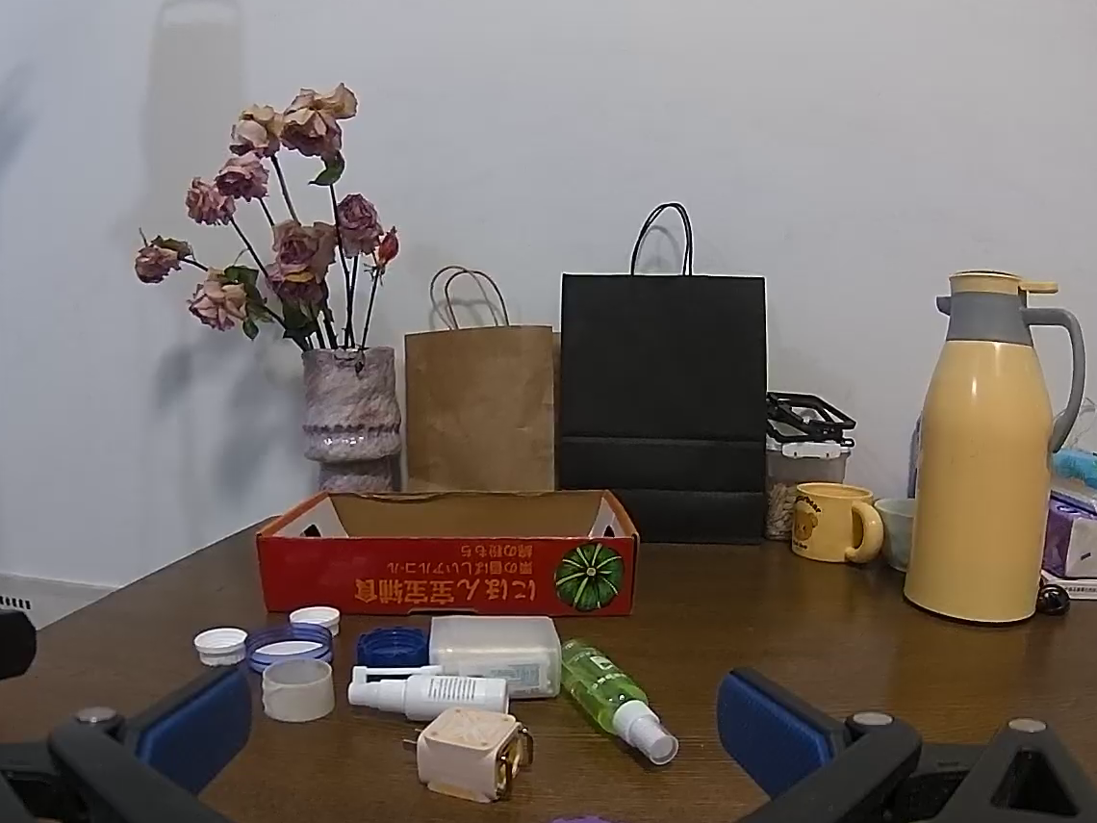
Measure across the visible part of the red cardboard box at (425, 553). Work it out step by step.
True size ≈ 32.6 cm
Edge pixels: (258, 553), (635, 553)
Apparent size = 635 - 258 = 377 px
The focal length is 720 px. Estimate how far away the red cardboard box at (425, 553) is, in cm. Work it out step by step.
Distance from the camera = focal length × true size / apparent size = 720 × 32.6 / 377 = 62.3 cm
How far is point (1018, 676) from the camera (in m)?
0.42
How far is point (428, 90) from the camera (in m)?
0.92
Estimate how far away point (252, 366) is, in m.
1.05
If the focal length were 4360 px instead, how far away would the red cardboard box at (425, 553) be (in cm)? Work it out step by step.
Distance from the camera = focal length × true size / apparent size = 4360 × 32.6 / 377 = 377.0 cm
